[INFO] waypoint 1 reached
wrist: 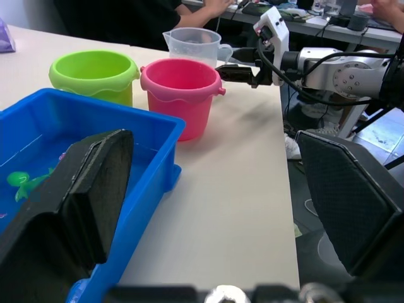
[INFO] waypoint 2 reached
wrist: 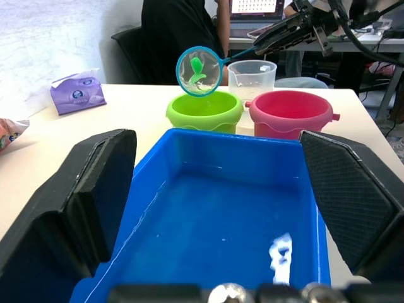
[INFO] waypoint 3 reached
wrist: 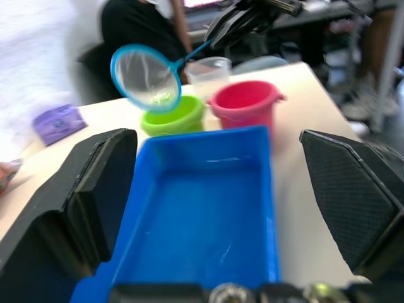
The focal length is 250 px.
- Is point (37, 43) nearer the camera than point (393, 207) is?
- Nope
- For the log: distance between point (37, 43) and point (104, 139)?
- 36.9 inches
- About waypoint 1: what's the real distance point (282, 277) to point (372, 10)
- 56.7 inches
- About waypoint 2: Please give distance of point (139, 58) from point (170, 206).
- 30.3 inches
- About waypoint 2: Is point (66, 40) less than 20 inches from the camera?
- Nope
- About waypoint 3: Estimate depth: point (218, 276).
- 9.9 inches
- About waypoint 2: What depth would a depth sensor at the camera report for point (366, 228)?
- 2.5 inches
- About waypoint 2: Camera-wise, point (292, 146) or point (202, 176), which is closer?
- Point (292, 146)
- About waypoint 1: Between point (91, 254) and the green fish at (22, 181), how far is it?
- 10.3 inches
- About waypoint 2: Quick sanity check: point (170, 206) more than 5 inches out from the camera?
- Yep
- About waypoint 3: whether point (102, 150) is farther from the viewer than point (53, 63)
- Nope
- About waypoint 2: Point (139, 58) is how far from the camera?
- 36.4 inches
